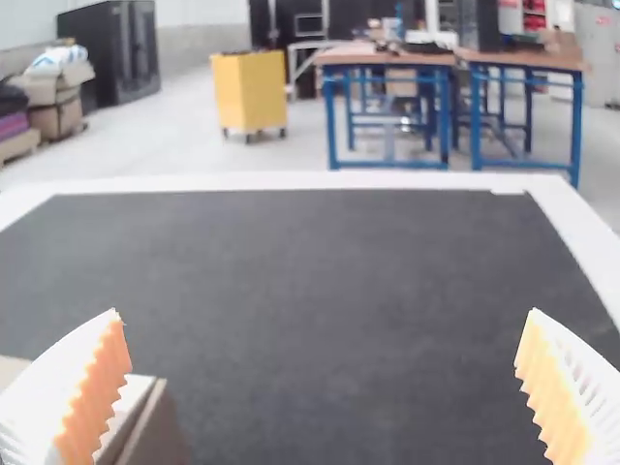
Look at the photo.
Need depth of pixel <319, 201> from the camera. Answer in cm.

Close to 92.9 centimetres.

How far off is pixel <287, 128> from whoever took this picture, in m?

5.472 metres from the camera.

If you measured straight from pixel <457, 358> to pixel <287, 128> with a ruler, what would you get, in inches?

That's roughly 204.2 inches.

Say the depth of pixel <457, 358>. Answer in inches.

About 18.7 inches.

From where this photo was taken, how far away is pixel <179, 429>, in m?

That's 0.337 metres.

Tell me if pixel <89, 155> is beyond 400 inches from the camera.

no

